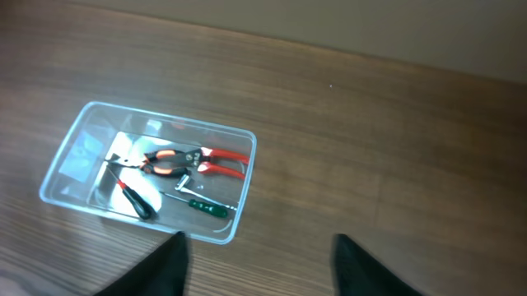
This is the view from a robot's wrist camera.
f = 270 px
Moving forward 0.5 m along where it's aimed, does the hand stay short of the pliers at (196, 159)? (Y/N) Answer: N.
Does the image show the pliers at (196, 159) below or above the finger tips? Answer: Above.
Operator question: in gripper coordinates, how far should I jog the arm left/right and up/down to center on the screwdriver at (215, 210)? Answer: Left 8.4 cm, down 23.1 cm.
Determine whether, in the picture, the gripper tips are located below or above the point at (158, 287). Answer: Above.
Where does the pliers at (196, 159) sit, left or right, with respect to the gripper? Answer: Left.
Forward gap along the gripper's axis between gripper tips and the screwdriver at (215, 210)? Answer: 31.7 cm.
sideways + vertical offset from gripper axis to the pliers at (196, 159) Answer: Left 12.5 cm, down 16.1 cm.
